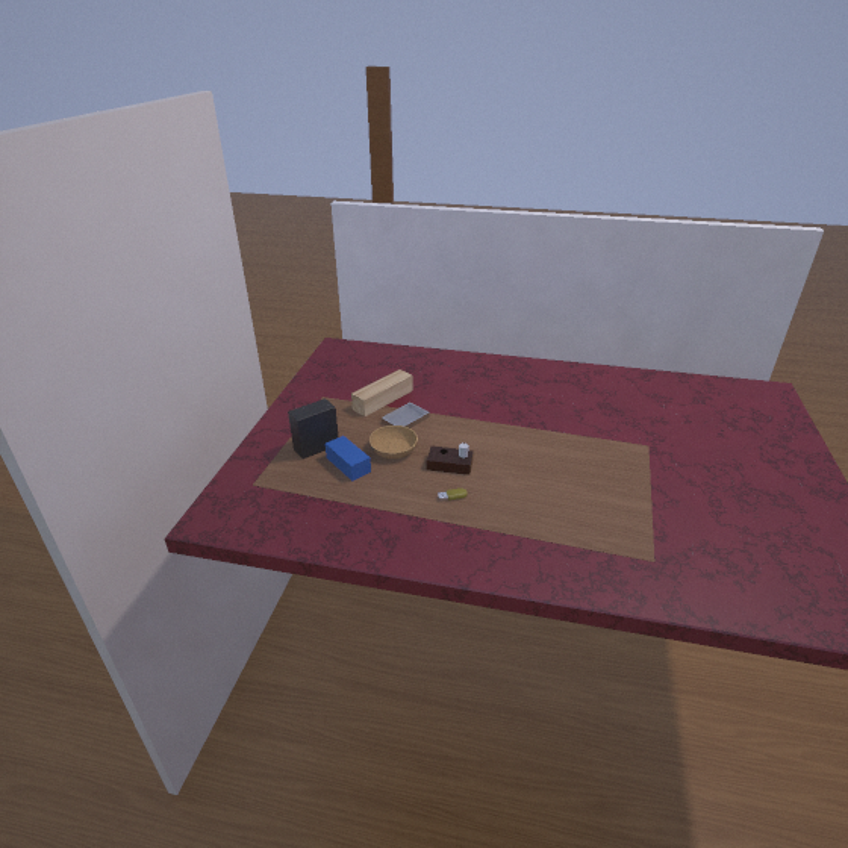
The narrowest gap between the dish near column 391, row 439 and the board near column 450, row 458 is 2.3 cm.
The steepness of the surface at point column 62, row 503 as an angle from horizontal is 90°.
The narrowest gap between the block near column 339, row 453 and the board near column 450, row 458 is 8.3 cm.
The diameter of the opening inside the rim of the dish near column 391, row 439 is 7.1 cm.
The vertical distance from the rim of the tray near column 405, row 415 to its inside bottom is 0.8 cm.
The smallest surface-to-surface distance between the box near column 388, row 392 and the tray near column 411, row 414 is 3.3 cm.
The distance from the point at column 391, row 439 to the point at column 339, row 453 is 10.5 cm.
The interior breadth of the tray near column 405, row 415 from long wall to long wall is 4.2 cm.
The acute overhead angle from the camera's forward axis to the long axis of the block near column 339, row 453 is 39°.
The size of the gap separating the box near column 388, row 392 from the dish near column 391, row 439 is 6.9 cm.
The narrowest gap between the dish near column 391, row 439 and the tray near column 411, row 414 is 0.8 cm.
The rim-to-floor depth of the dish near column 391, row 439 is 1.8 cm.
